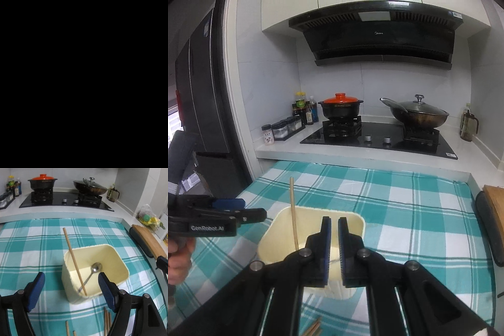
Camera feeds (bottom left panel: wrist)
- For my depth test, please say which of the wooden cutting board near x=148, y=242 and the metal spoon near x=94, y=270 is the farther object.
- The wooden cutting board.
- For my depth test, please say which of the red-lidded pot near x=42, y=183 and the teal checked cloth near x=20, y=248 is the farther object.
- The red-lidded pot.
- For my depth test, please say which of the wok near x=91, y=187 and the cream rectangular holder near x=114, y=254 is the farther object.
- The wok.
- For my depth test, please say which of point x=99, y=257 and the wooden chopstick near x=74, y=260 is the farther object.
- Point x=99, y=257.
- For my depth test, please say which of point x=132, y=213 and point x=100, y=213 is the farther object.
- Point x=132, y=213.
